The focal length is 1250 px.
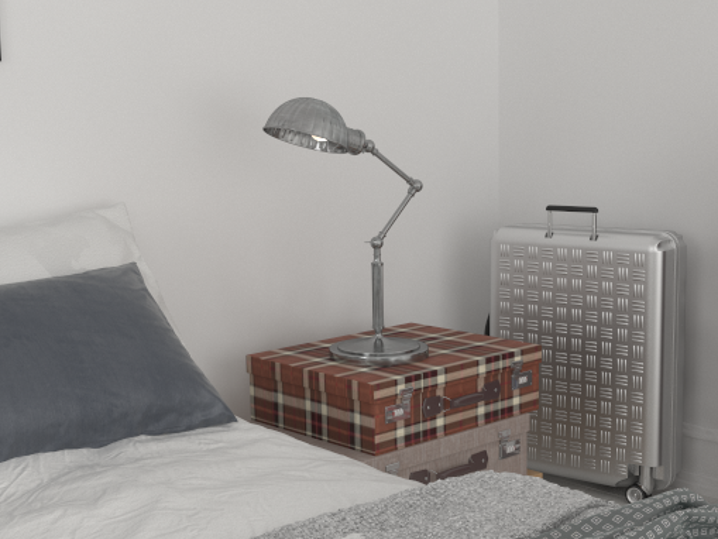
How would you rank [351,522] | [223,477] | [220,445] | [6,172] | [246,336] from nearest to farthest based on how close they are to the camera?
[351,522], [223,477], [220,445], [6,172], [246,336]

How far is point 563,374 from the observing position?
3898 millimetres

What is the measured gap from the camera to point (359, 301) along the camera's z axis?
13.1 ft

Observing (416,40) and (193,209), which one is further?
(416,40)

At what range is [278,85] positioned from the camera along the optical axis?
3.68m

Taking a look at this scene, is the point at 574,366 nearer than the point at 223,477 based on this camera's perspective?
No

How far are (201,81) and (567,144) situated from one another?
4.32 ft

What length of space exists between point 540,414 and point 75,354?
183cm

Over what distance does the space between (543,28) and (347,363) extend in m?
1.51

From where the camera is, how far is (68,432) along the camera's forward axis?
8.22 feet

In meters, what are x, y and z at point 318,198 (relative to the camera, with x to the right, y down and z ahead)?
(-0.13, -0.22, 3.83)

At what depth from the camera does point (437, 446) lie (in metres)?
3.24

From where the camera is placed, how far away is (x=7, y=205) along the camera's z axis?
123 inches

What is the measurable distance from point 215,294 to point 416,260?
829mm

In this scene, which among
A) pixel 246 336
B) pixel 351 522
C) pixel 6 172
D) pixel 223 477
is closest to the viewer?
pixel 351 522

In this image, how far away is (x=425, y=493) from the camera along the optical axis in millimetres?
2168

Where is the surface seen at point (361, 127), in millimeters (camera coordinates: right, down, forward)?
(8, -444, 3928)

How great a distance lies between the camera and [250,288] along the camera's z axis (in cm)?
368

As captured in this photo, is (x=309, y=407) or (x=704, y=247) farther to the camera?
(x=704, y=247)

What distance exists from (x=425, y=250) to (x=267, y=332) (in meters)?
0.70

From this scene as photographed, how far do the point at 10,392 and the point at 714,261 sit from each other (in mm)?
2246

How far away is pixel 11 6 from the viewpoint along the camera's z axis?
3.09 meters

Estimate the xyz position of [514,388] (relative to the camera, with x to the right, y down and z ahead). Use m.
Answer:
(0.42, 0.33, 3.44)
